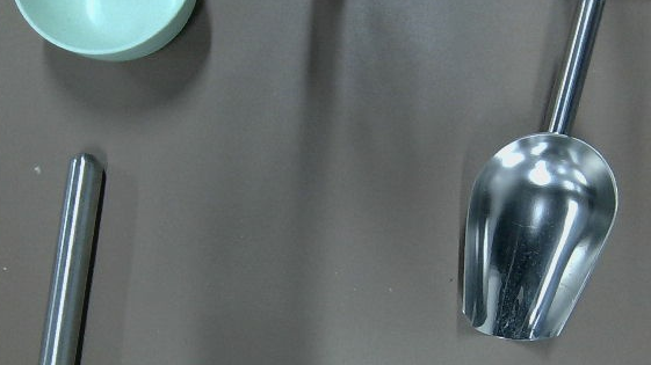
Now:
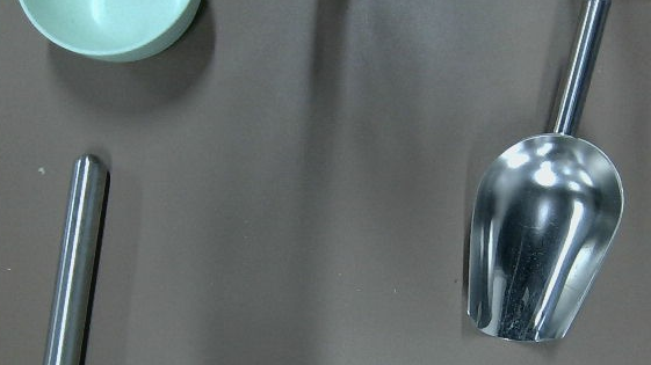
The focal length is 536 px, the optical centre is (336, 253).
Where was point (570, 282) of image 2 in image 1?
[565, 280]
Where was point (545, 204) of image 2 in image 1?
[541, 203]
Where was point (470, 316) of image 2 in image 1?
[465, 315]
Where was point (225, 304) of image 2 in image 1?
[221, 303]
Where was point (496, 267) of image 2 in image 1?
[491, 265]
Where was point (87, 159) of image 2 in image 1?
[83, 158]
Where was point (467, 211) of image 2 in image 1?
[462, 210]
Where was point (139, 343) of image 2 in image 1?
[135, 342]
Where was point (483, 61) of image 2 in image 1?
[478, 61]
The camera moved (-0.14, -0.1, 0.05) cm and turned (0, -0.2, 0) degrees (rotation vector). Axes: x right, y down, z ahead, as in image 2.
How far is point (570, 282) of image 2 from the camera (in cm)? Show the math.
Match in image 1: (565, 280)
Lens distortion: small
With the camera's turn undone = (565, 280) rotated by (0, 0.2, 0) degrees = (567, 280)
Shift in x = 567 - 570 = -3 px, too small to triangulate
Estimated depth ≈ 36.7 cm
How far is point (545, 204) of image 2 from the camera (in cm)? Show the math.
Match in image 1: (541, 203)
Lens distortion: small
With the camera's turn undone = (541, 203) rotated by (0, 0.2, 0) degrees = (543, 203)
Shift in x = 543 - 545 = -2 px, too small to triangulate
Estimated depth ≈ 36.8 cm
